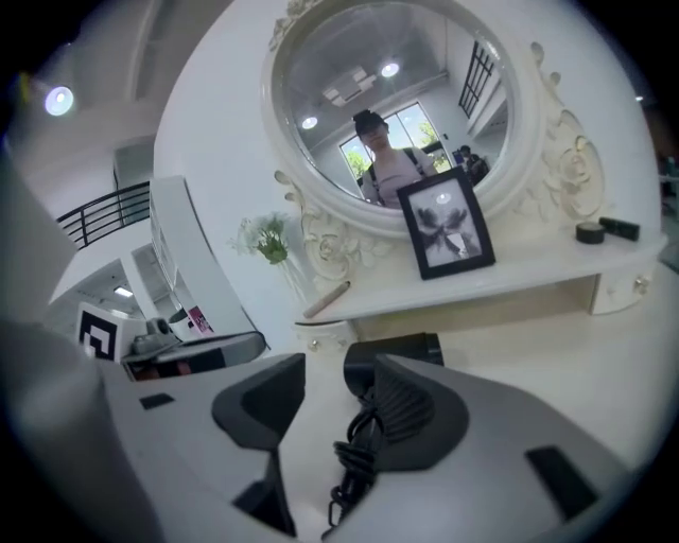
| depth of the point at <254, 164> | 372 mm. |
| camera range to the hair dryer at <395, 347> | 168 mm. |
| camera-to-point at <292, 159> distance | 300 mm. |
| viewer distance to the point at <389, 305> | 223 mm. |
